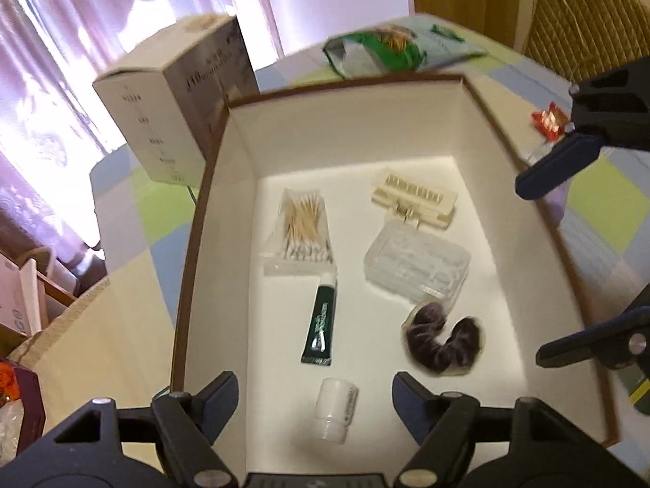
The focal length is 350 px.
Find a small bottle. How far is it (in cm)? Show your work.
Location: (337, 395)
Opposite edges: (327, 440), (341, 379)
Size in the image = sqrt((341 - 327)^2 + (440 - 379)^2) = 63 px
True size: about 4.8 cm
Depth = focal length * true size / size in the image = 350 * 4.8 / 63 = 26.7 cm
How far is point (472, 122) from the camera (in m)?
0.291
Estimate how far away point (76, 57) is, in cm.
83.1
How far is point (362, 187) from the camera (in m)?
0.377
